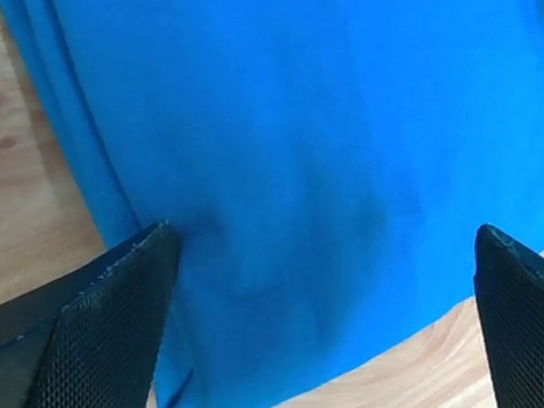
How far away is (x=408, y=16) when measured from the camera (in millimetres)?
182

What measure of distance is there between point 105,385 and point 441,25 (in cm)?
14.6

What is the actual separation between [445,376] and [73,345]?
0.605 feet

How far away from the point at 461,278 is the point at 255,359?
80mm

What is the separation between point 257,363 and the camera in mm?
170

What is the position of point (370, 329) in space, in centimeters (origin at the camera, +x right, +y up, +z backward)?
(3.1, -3.9, -18.8)

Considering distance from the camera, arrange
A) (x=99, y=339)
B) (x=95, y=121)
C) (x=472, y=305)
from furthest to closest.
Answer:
(x=472, y=305) > (x=95, y=121) > (x=99, y=339)

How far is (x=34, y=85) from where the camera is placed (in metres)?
0.157

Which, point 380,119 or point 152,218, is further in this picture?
point 380,119

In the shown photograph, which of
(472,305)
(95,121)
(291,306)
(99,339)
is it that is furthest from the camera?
(472,305)

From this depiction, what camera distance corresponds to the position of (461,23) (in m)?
0.193

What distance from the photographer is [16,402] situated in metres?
0.079

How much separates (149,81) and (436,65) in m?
0.093

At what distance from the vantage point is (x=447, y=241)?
0.652 feet

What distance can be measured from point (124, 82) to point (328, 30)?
59 mm

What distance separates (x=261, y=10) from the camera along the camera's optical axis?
0.159m

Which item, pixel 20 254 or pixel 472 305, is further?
pixel 472 305

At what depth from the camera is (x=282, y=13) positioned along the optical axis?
0.531 ft

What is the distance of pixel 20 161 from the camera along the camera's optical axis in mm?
159

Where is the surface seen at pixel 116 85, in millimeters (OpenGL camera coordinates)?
(-38, 29, -149)

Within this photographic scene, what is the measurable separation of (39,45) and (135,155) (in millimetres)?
35

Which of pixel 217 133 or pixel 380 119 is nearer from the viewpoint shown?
pixel 217 133

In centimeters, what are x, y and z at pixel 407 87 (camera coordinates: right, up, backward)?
(4.2, 3.6, -18.4)
